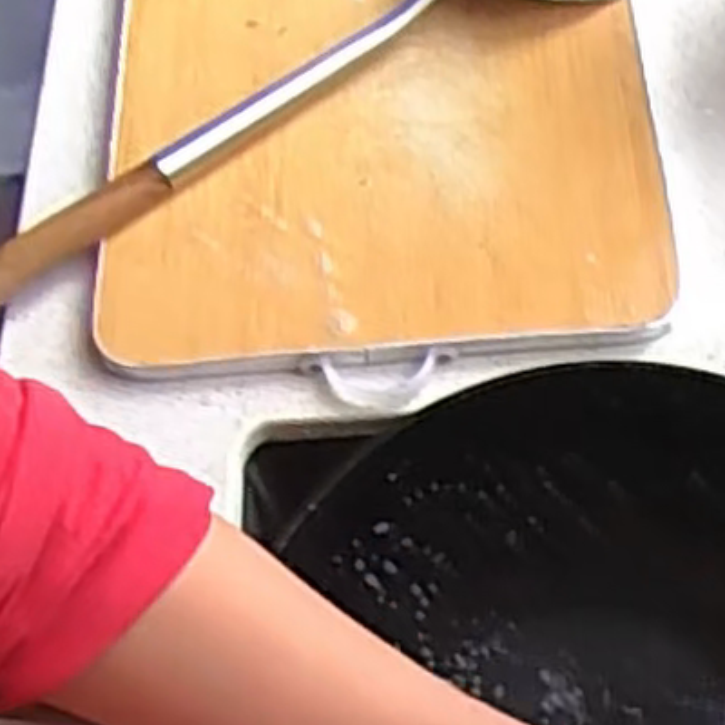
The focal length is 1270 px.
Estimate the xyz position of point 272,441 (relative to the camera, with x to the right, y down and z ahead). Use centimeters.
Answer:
(-4.3, 3.9, 64.1)

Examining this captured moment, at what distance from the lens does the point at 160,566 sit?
40.4 centimetres

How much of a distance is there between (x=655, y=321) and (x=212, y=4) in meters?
0.333

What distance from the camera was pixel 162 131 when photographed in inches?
29.09

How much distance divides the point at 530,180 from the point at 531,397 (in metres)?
0.132

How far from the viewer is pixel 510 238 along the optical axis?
0.658m

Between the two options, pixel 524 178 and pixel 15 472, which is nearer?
pixel 15 472

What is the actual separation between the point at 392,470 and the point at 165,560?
0.217 m

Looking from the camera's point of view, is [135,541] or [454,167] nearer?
[135,541]

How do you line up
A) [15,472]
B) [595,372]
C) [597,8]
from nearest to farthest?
1. [15,472]
2. [595,372]
3. [597,8]

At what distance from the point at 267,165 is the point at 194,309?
0.322 ft

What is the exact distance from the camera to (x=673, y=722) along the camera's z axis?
0.623 metres

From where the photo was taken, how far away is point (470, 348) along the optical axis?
636 millimetres

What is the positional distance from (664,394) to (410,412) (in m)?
0.125

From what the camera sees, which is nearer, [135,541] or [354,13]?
[135,541]

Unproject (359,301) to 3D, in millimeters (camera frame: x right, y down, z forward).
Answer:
(0, -31, 647)

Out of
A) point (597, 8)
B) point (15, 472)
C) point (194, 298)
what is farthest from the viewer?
point (597, 8)

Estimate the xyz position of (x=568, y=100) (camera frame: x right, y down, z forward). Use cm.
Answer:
(11.6, -14.7, 70.7)

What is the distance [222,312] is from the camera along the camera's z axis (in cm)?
65.7

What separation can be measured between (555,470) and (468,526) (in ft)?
0.173

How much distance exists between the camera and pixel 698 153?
2.282ft

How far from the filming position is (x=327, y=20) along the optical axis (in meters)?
0.755

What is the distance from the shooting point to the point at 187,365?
0.650 metres
